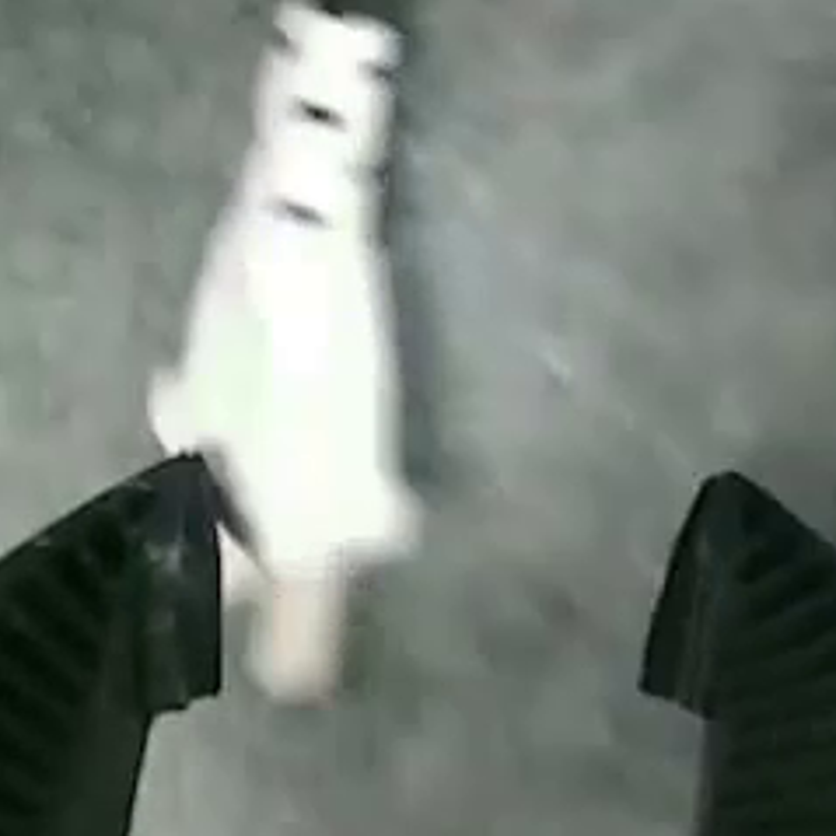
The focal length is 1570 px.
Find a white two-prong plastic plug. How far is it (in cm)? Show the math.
Pixel: (278, 393)
Edges: (184, 355), (394, 347)
Span in the image = √((394 - 184)² + (355 - 347)²) = 210 px
Physical span ≈ 1.7 cm
Distance from the camera = focal length · physical span / span in the image = 1570 · 1.7 / 210 = 12.7 cm
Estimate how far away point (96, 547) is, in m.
0.113
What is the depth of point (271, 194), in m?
0.123
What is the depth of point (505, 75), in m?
0.120
